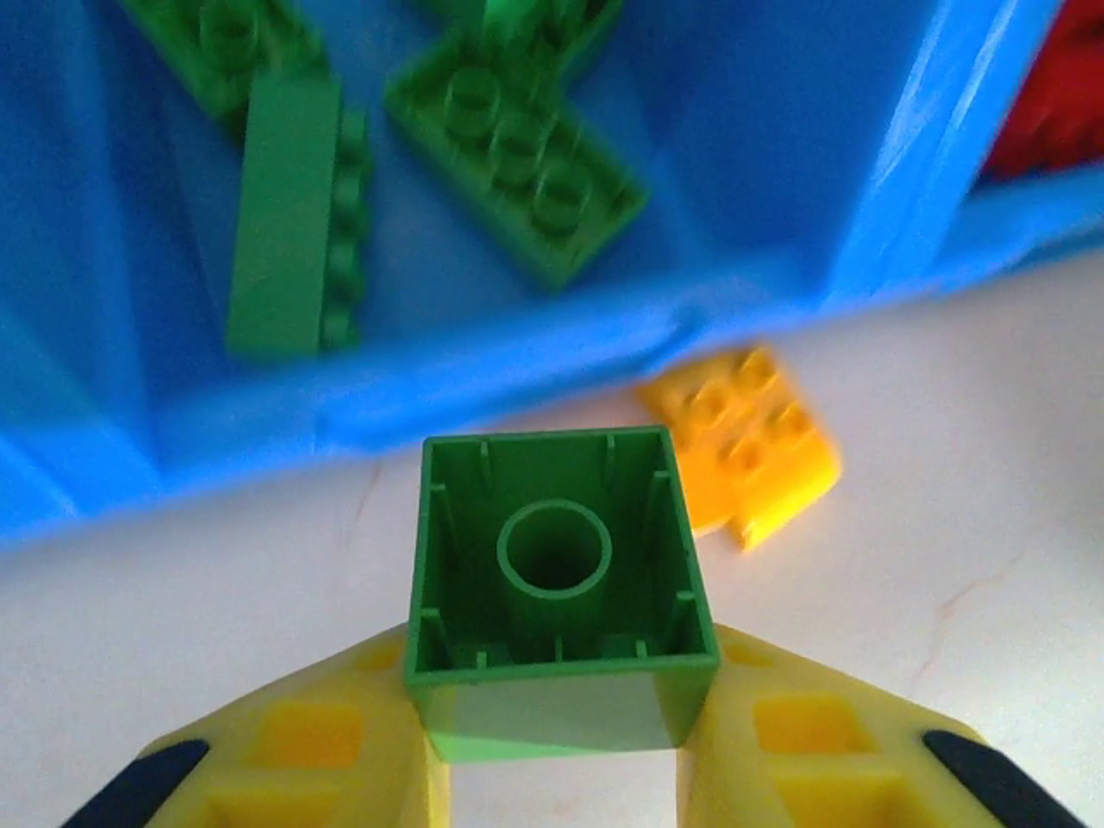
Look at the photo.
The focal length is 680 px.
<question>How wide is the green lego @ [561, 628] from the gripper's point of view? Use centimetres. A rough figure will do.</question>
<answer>Around 3 cm</answer>
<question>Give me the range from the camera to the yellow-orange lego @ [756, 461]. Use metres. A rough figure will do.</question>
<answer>Around 0.17 m</answer>
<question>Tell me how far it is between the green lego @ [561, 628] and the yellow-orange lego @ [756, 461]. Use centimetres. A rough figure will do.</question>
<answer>Around 9 cm</answer>
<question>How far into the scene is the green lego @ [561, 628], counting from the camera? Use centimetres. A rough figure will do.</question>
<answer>Around 9 cm</answer>
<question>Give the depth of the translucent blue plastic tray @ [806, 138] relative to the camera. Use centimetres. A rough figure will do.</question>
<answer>Around 13 cm</answer>
